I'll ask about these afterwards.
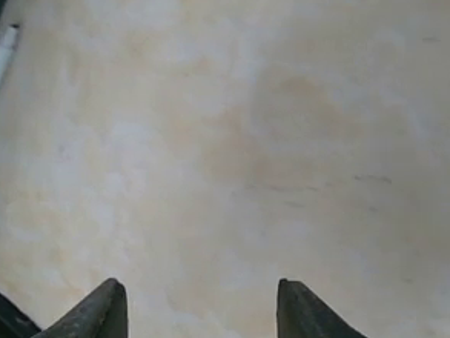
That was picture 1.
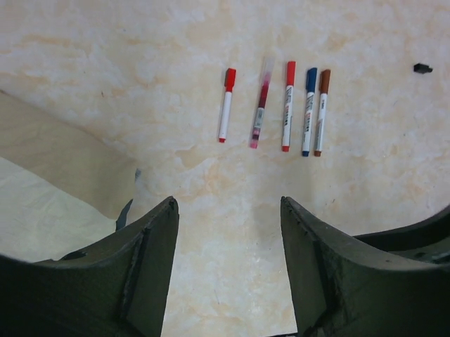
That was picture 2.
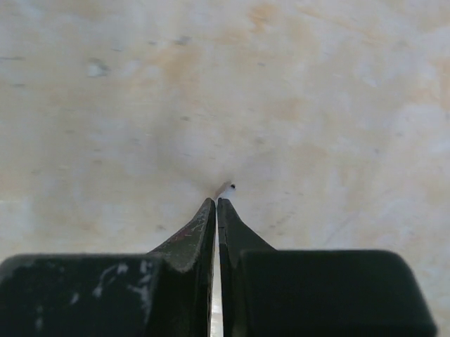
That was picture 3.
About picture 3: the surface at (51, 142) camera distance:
137 mm
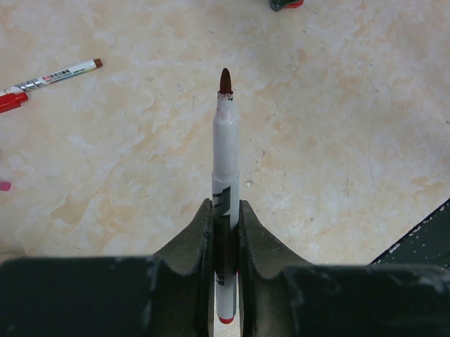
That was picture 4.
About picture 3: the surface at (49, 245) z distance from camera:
151 mm
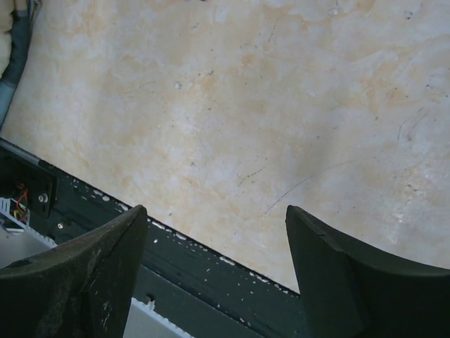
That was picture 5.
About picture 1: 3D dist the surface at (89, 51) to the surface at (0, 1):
70 mm
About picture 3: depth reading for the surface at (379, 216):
182 mm
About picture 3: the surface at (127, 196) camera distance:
151 mm
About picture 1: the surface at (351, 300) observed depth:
230 mm
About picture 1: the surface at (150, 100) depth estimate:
283 mm
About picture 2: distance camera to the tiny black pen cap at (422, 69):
494 mm
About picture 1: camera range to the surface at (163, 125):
280 mm
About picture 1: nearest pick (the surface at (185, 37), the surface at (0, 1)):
the surface at (185, 37)
